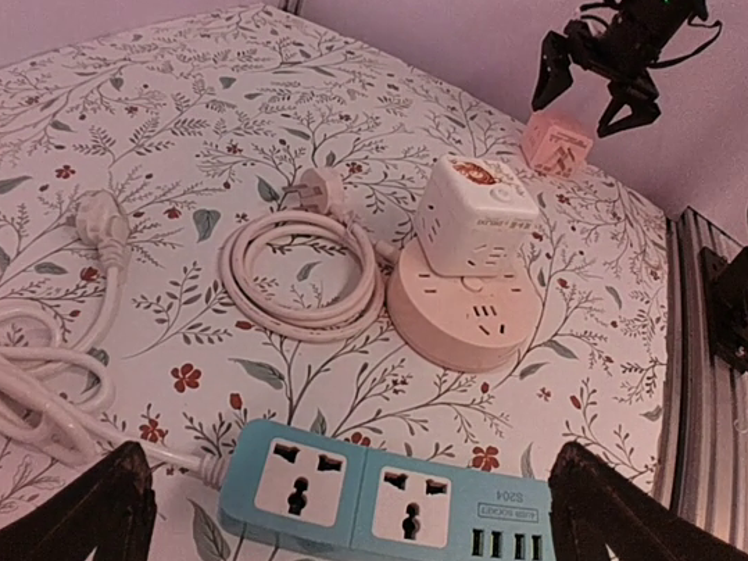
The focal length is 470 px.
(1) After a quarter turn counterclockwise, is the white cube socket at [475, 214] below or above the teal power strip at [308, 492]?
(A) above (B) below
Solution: A
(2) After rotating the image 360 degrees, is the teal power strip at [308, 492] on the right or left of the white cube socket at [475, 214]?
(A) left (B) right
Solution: A
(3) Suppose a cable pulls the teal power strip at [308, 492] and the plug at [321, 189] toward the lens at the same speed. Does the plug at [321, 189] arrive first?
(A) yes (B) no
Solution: B
